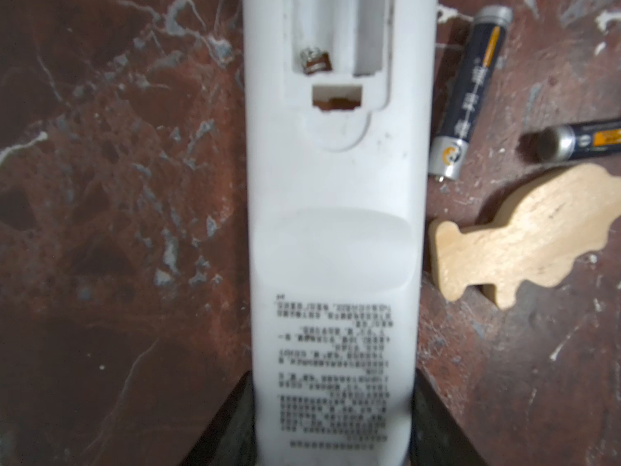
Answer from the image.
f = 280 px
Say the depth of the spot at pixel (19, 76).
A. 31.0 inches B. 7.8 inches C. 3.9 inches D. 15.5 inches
C
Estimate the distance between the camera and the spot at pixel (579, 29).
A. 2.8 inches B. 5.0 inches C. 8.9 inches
A
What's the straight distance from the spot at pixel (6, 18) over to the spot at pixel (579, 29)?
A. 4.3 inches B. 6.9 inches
B
